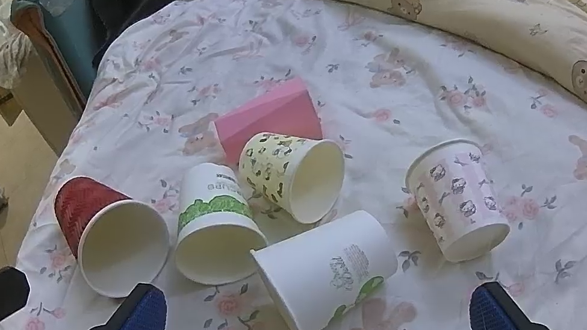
Q: Can I get the width of the plain white cup at (317, 273)?
A: 0.056 m, roughly.
Q: What's the camera's distance to the plain white cup at (317, 273)?
A: I'd say 0.215 m.
